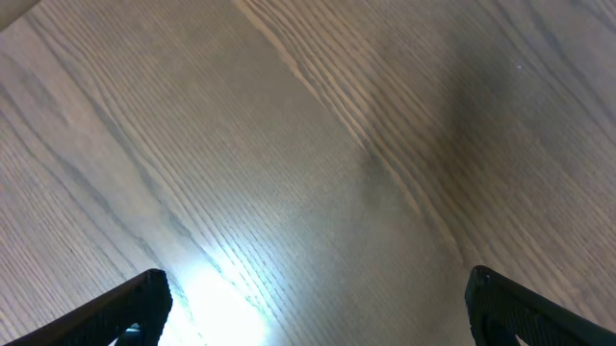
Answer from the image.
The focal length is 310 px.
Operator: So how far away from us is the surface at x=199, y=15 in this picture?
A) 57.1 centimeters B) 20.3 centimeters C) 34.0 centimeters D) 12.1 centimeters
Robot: C
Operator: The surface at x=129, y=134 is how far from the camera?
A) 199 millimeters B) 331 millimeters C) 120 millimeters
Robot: B
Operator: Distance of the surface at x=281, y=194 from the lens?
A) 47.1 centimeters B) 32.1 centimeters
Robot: B
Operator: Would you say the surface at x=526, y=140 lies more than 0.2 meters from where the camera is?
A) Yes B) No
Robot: A
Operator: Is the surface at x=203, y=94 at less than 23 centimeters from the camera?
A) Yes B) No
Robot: B
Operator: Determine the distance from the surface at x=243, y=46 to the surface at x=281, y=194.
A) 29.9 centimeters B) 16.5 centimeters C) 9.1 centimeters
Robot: B
